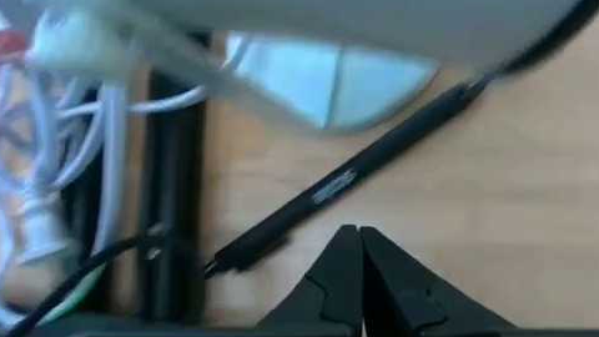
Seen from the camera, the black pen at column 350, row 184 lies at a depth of 165 mm.
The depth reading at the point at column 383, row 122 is 166 mm.
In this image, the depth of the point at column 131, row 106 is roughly 206 mm.
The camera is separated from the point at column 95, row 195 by 203 mm.
